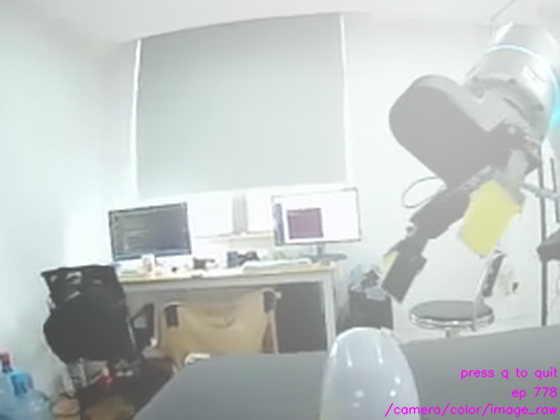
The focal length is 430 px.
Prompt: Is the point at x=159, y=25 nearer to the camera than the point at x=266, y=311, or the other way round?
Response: The point at x=266, y=311.

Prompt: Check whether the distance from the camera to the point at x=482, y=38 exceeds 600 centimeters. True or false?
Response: False.

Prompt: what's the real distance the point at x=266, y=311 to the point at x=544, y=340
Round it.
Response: About 134 centimeters.

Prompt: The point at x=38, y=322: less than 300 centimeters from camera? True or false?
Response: True.

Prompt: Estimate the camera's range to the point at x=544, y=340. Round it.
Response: About 59 centimeters.

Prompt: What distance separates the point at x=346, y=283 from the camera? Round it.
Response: About 281 centimeters.

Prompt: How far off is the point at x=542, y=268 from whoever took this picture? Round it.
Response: About 221 centimeters.

